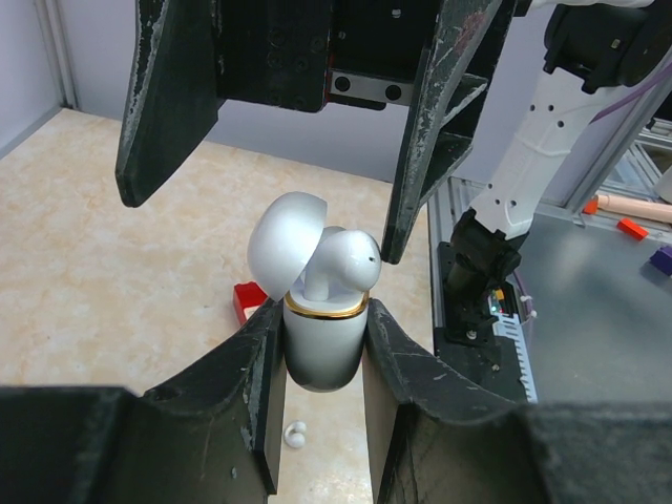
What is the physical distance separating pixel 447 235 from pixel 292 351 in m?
0.70

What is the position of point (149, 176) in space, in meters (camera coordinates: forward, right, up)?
(0.128, -0.053, 0.022)

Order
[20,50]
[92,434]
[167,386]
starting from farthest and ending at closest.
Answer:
[20,50]
[167,386]
[92,434]

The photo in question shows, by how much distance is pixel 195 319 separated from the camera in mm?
565

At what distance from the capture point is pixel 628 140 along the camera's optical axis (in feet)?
2.65

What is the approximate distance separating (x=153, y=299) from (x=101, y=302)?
6.2 cm

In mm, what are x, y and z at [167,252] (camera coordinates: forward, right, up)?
(634, -239, -1)

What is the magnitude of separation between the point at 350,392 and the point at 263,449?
1.550 feet

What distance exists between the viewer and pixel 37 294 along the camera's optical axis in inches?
21.38

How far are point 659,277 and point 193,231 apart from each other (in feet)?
2.64

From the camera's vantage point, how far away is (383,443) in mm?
86

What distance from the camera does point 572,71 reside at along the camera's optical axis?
44.9 centimetres

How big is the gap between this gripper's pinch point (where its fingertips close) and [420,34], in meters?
0.11

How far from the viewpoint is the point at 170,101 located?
0.432 ft

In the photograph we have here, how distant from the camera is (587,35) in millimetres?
425

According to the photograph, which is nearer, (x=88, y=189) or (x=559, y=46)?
(x=559, y=46)

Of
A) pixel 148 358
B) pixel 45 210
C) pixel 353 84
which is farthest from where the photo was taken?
pixel 45 210

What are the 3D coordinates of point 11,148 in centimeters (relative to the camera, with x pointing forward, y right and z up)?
(73.4, -54.4, 17.3)

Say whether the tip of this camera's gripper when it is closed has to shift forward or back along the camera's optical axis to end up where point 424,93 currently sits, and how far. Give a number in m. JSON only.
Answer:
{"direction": "back", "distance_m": 0.033}

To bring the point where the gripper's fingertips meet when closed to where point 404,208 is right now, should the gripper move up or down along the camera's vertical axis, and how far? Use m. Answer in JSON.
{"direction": "up", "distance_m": 0.030}

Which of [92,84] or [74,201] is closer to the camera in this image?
[74,201]

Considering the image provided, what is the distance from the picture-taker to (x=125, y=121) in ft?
0.39

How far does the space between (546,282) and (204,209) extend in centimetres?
56.3

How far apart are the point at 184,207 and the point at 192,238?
7.1 centimetres

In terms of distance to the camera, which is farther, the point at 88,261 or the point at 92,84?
the point at 92,84

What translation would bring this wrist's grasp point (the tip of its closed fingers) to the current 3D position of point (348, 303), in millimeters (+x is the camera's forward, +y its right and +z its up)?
(-37, 7, 7)

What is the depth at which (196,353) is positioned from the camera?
532 millimetres
